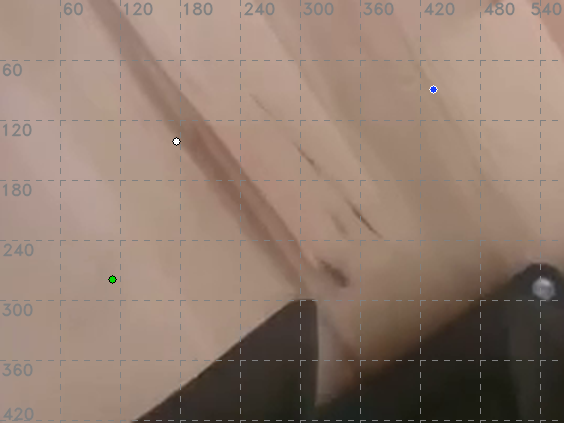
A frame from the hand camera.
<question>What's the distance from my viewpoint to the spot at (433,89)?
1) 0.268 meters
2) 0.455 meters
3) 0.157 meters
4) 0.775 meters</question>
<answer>1)</answer>
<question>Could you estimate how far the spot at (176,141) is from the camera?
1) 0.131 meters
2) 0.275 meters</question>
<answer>2)</answer>
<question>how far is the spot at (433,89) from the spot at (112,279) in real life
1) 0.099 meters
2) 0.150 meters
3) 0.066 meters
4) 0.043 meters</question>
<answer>2)</answer>
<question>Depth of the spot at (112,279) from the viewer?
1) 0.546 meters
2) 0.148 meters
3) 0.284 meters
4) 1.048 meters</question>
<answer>3)</answer>
